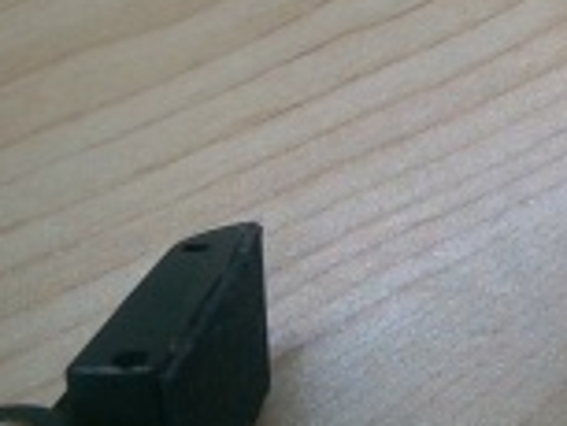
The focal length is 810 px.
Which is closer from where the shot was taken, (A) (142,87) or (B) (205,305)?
(B) (205,305)

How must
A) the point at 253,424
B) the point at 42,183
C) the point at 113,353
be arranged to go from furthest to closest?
1. the point at 42,183
2. the point at 253,424
3. the point at 113,353

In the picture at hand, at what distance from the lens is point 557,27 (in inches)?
5.28

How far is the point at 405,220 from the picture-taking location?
11.8 centimetres

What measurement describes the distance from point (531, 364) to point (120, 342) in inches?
2.28

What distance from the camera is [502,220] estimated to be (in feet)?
0.381

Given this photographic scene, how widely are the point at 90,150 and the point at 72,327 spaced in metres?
0.030

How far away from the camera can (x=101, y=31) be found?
0.479ft

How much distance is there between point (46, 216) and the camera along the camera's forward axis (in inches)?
4.99

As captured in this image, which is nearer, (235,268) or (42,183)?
(235,268)

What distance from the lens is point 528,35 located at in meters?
0.134

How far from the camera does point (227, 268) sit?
8.4 centimetres

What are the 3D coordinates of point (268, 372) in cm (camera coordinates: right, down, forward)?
(-0.2, 2.1, 10.7)

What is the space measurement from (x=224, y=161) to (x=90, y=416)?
6.6 centimetres

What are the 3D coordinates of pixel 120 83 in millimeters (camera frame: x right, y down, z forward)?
(-26, -21, 139)

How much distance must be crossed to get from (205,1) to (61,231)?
0.049 meters

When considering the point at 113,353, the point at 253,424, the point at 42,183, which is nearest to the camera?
the point at 113,353

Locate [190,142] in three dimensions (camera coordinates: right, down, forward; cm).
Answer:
(-1.4, -1.1, 13.1)

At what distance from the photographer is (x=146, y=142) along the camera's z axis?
132 mm

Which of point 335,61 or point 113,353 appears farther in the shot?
point 335,61

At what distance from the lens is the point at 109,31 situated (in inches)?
5.74

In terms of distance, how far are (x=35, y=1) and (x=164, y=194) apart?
50 millimetres
